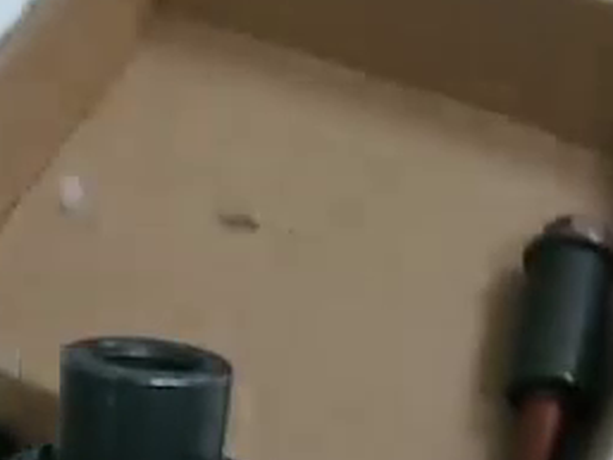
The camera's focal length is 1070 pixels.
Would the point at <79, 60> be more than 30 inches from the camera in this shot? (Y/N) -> N
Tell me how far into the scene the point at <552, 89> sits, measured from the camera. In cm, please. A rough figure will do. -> around 29 centimeters
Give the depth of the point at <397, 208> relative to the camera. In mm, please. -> around 286 millimeters
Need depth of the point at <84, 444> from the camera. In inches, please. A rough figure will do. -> around 5 inches
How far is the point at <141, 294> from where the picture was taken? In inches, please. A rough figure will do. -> around 10 inches
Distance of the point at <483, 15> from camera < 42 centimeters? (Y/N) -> Y
